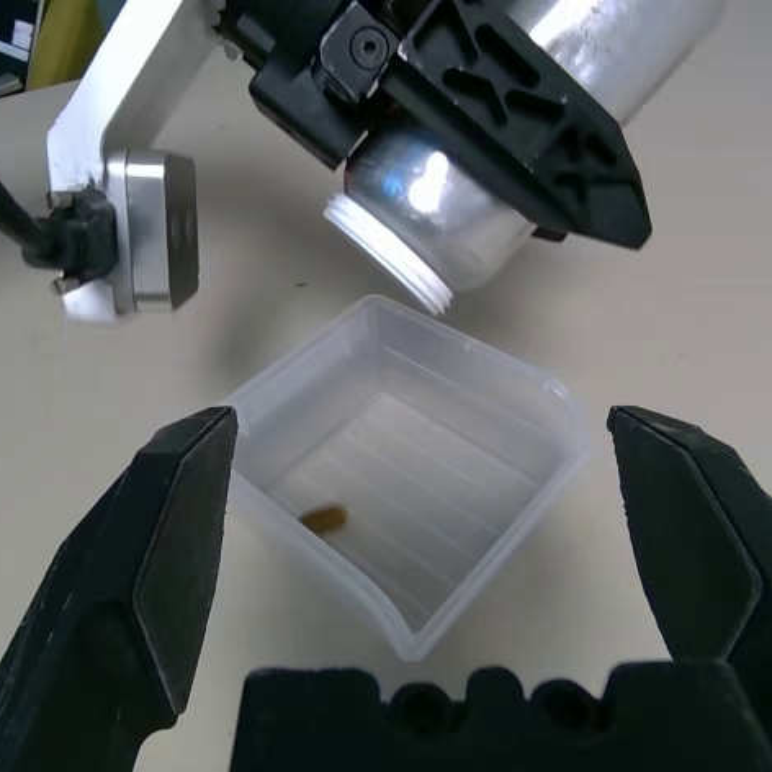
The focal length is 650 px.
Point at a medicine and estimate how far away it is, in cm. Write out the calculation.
Position in the image: (324, 519)
Edges: (305, 526), (345, 512)
Size in the image = sqrt((345 - 305)^2 + (526 - 512)^2) = 42 px
Actual size ≈ 1.6 cm
Distance = focal length * actual size / size in the image = 650 * 1.6 / 42 = 24.8 cm
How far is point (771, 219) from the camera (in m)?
0.356
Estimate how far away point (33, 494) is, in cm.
26.0
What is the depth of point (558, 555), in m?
0.220
